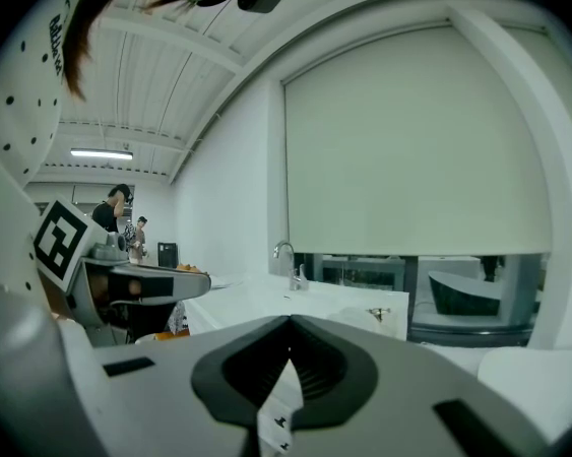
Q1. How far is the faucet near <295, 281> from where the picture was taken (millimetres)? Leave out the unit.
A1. 724

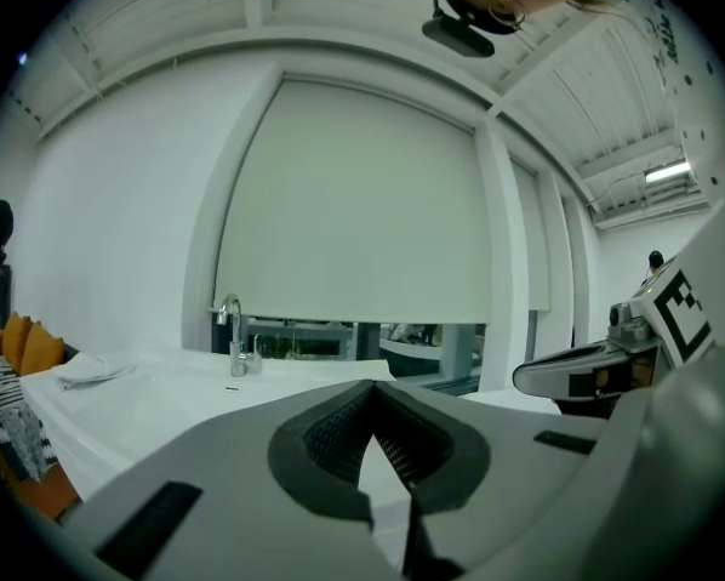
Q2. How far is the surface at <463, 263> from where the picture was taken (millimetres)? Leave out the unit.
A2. 989

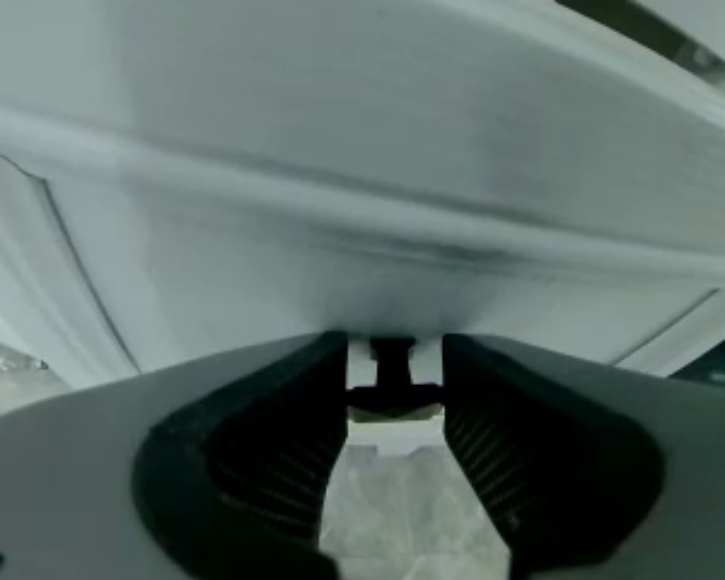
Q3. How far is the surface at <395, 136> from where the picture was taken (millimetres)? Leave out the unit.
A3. 63

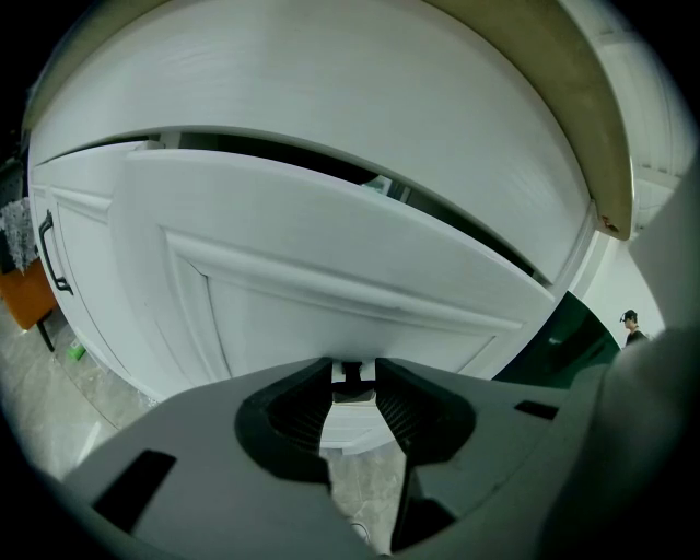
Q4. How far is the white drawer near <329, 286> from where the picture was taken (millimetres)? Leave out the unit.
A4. 70

